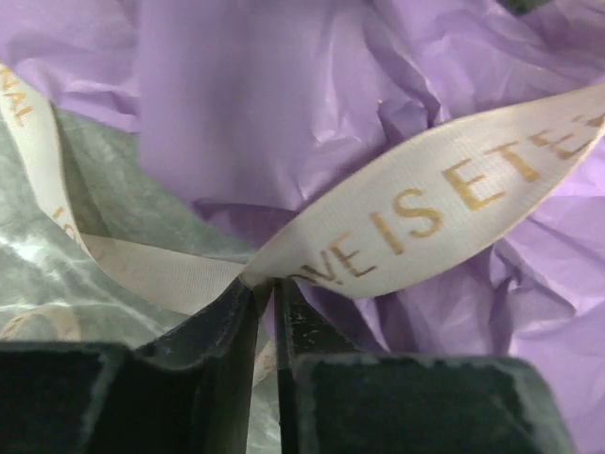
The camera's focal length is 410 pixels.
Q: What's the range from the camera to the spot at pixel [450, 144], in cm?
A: Approximately 8.0 cm
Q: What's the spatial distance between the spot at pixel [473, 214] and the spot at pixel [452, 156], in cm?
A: Approximately 1.2 cm
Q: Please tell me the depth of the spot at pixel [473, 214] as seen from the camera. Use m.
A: Approximately 0.082 m
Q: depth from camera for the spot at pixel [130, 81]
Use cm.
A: Approximately 13.8 cm
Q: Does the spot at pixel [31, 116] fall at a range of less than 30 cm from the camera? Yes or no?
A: Yes
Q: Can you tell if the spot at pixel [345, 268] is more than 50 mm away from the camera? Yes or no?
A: Yes
